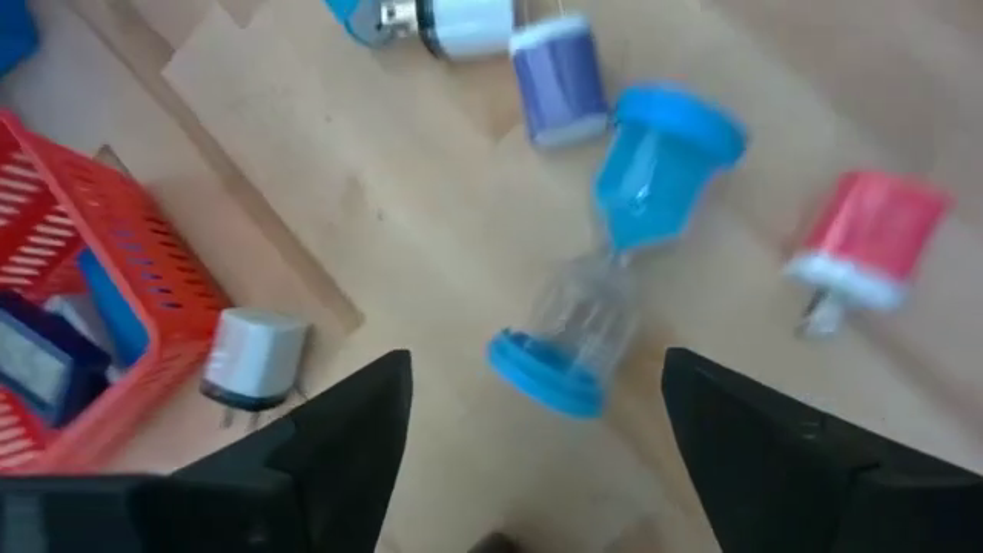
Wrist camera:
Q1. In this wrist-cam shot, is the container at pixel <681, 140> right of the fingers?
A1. yes

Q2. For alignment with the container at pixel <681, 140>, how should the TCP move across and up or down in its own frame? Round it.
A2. right by 2 in and up by 2 in

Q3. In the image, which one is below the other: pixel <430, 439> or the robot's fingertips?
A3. pixel <430, 439>

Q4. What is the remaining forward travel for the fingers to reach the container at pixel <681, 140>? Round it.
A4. approx. 2 in

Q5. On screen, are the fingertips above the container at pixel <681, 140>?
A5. no

